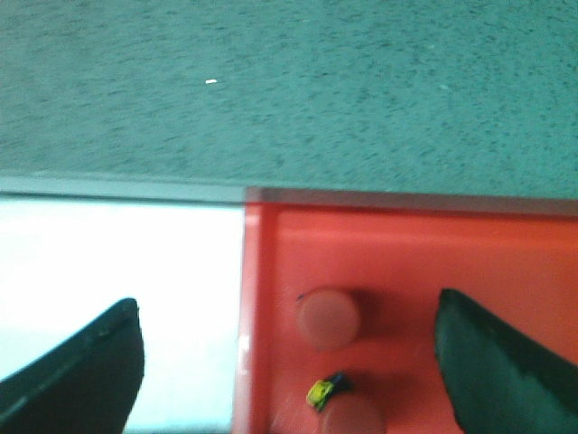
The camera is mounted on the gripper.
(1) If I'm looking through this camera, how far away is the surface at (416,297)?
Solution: 33.5 cm.
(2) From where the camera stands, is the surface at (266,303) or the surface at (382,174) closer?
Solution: The surface at (382,174).
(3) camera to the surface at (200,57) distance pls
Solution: 27.6 cm.
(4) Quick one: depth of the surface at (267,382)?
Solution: 30.5 cm.
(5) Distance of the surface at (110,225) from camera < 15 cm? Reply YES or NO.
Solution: NO.
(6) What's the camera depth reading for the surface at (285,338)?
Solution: 32.6 cm.
